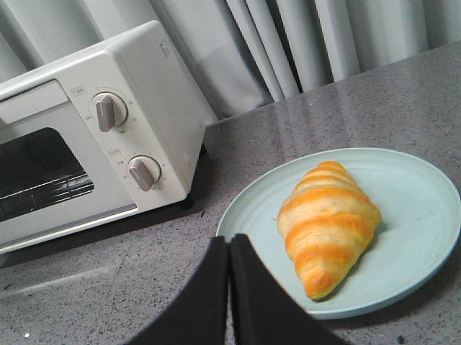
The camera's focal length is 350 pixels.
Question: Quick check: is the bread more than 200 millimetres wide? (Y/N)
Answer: N

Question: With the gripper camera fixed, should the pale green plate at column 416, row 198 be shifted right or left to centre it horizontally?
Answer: left

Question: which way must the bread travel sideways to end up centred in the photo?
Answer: left

